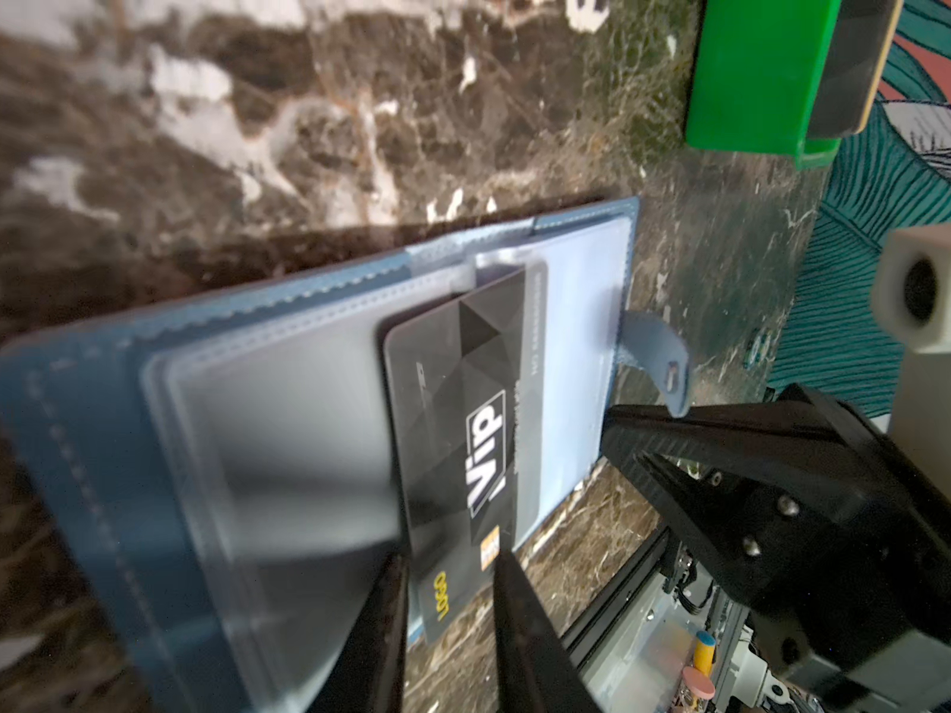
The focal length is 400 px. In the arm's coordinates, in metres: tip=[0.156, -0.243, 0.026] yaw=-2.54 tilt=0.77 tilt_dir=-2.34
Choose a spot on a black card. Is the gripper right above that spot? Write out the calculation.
Black card: at (455, 431)
Going straight down, the gripper lands at: (426, 560)
Gap right in the picture ≈ 0.010 m
Gap up in the picture ≈ 0.030 m
Picture right, in the arm's axes = (cos(yaw), sin(yaw)) = (cos(-2.54), sin(-2.54)) = (-0.824, -0.566)
Picture up, in the arm's axes = (-sin(yaw), cos(yaw)) = (0.566, -0.824)
Move = gap right · picture right + gap up · picture up = 0.010 · (-0.824, -0.566) + 0.030 · (0.566, -0.824) = (0.009, -0.030) m
Target = tip + move = (0.156, -0.243) + (0.009, -0.030) = (0.165, -0.273) m
Distance to move = √(0.009² + (-0.030)²) = 0.031 m
Lined up (within 0.02 m)? 0.031 ≥ 0.02, so no
